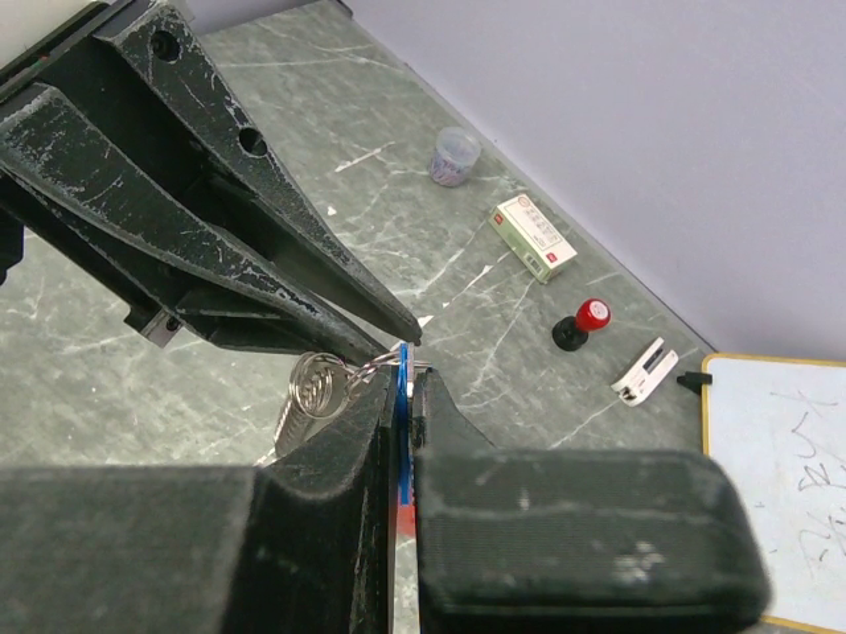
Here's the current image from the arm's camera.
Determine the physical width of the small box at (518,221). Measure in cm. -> Best guess: 6.1 cm.
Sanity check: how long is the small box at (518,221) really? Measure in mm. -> Approximately 114 mm.
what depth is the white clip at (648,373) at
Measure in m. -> Around 0.632 m.
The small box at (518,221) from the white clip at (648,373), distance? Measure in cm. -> ~24.8 cm
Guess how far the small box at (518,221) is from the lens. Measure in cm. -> 66.9 cm.
